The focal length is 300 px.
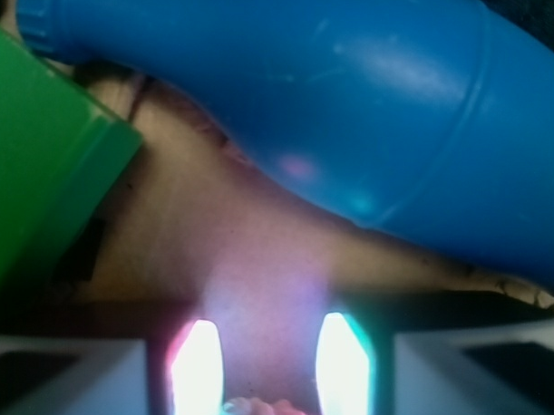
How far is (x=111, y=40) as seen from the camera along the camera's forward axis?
3.7 centimetres

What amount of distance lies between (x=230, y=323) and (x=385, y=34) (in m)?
0.056

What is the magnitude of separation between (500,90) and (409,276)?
4.3cm

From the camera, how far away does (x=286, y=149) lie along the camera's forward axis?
0.041 metres

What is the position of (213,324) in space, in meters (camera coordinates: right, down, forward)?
(-0.013, 0.024, 0.061)

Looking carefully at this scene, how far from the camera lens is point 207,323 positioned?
0.060 metres

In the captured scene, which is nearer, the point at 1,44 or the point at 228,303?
the point at 1,44

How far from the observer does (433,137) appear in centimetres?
3.6

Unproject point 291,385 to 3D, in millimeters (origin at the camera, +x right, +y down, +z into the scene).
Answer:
(3, 40, 65)

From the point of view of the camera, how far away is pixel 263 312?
6.2 centimetres

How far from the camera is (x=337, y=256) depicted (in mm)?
64

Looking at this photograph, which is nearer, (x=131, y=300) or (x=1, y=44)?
(x=1, y=44)

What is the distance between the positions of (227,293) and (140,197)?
1.01 inches

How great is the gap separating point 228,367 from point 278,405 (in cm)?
1.5

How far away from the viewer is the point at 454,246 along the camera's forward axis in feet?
0.150

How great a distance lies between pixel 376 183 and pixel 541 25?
4.6 cm

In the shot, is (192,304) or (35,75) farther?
(192,304)

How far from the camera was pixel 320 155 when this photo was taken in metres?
0.040

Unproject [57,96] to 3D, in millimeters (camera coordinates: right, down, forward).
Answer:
(-28, -14, 35)

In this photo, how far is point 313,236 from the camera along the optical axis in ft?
0.205

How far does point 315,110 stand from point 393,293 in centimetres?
4.7
